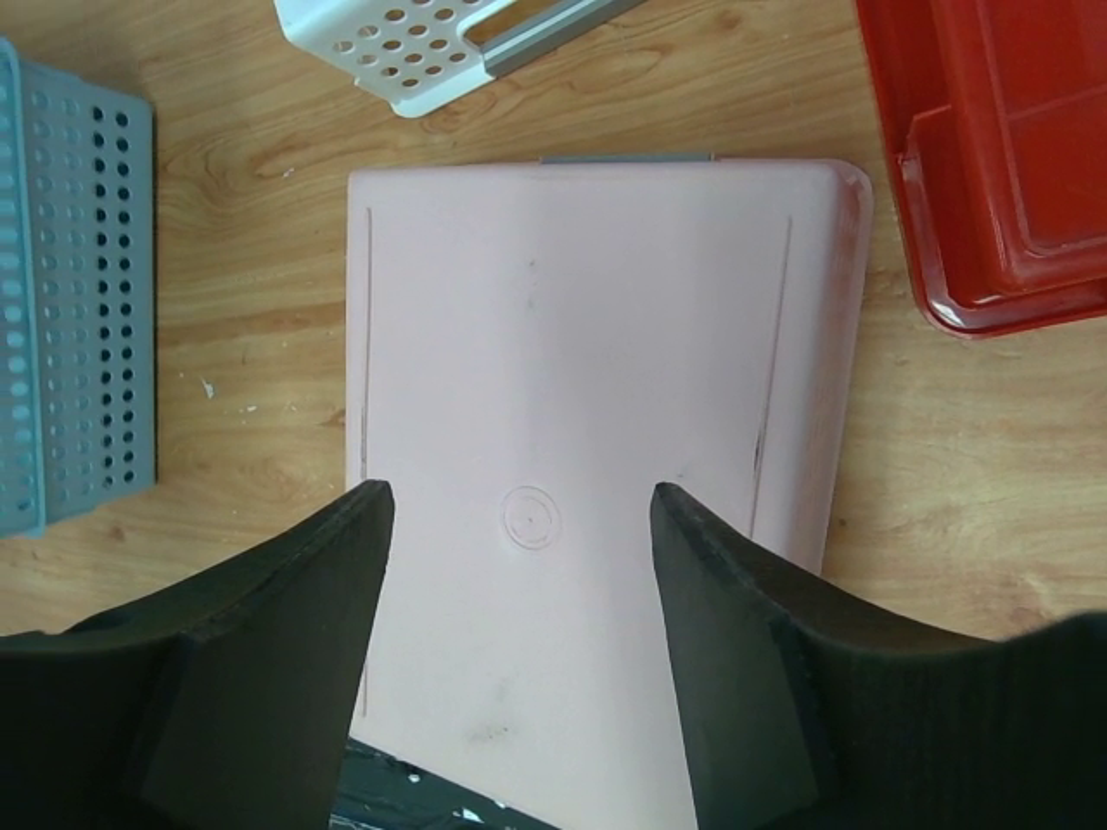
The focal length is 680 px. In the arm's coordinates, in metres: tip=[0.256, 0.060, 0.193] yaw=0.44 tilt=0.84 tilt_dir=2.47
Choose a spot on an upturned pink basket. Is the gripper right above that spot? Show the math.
Upturned pink basket: at (588, 346)
Spot straight below the gripper: (650, 433)
Gap right in the picture ≈ -0.023 m
Gap up in the picture ≈ 0.029 m
Picture right, in the arm's axes = (cos(yaw), sin(yaw)) = (cos(0.44), sin(0.44)) = (0.905, 0.426)
Picture up, in the arm's axes = (-sin(yaw), cos(yaw)) = (-0.426, 0.905)
Move = gap right × picture right + gap up × picture up = -0.023 × (0.905, 0.426) + 0.029 × (-0.426, 0.905) = (-0.033, 0.016) m
Target = tip + move = (0.256, 0.060) + (-0.033, 0.016) = (0.223, 0.076) m
Distance to move = √((-0.033)² + 0.016²) = 0.037 m
Lined up (within 0.02 m)? 0.037 ≥ 0.02, so no
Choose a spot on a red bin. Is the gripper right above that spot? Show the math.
Red bin: at (1012, 156)
Spot straight below the gripper: (650, 433)
Gap right in the picture ≈ 0.102 m
Gap up in the picture ≈ 0.085 m
Picture right, in the arm's axes = (cos(yaw), sin(yaw)) = (cos(0.44), sin(0.44)) = (0.905, 0.426)
Picture up, in the arm's axes = (-sin(yaw), cos(yaw)) = (-0.426, 0.905)
Move = gap right × picture right + gap up × picture up = 0.102 × (0.905, 0.426) + 0.085 × (-0.426, 0.905) = (0.056, 0.120) m
Target = tip + move = (0.256, 0.060) + (0.056, 0.120) = (0.312, 0.180) m
Distance to move = √(0.056² + 0.120²) = 0.132 m
Lined up (within 0.02 m)? 0.132 ≥ 0.02, so no
